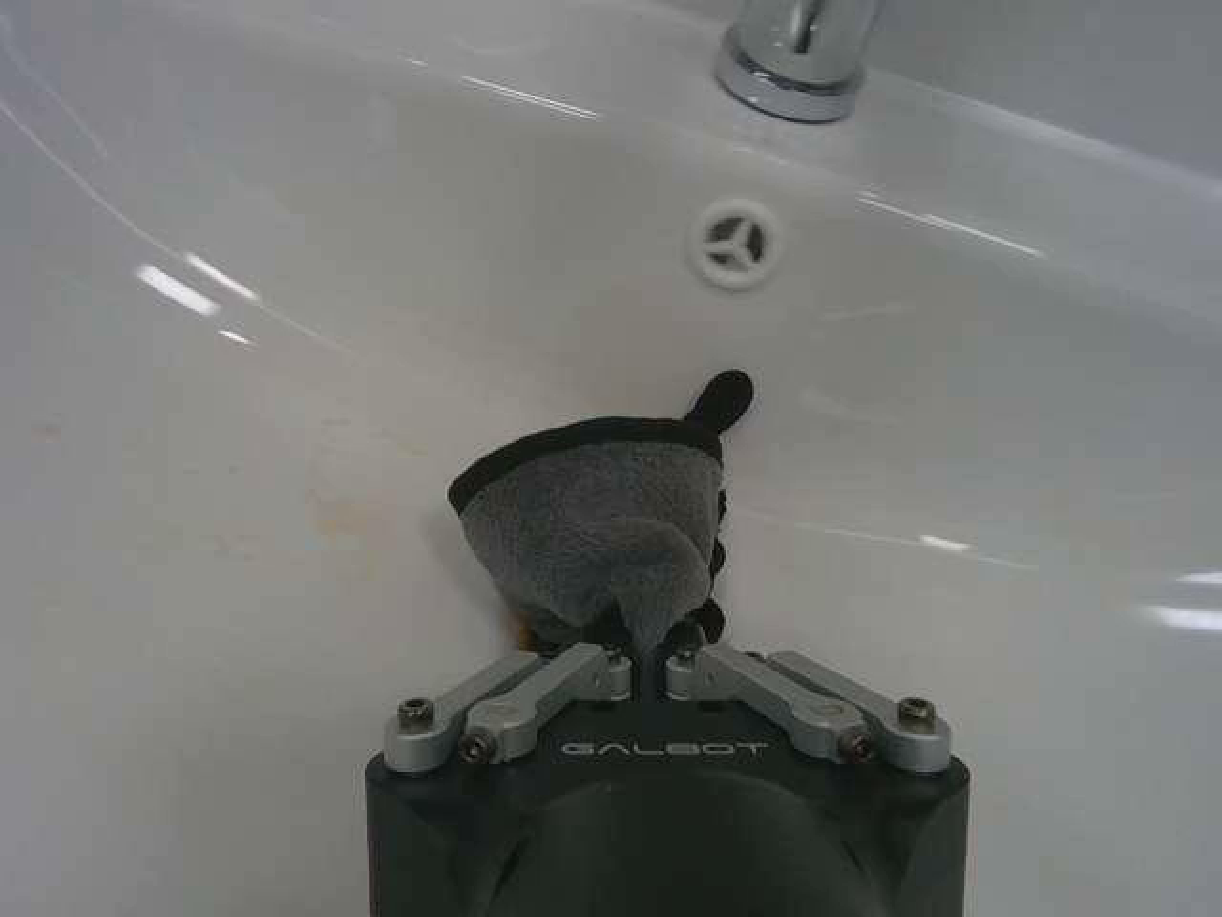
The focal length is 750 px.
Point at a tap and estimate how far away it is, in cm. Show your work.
Location: (800, 42)
Edges: (716, 61), (863, 61)
Apparent span = 863 - 716 = 147 px
Actual span ≈ 4.6 cm
Distance from the camera = focal length · actual span / apparent span = 750 · 4.6 / 147 = 23.5 cm
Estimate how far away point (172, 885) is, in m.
0.179
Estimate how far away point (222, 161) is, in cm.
23.3
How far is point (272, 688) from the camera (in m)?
0.214
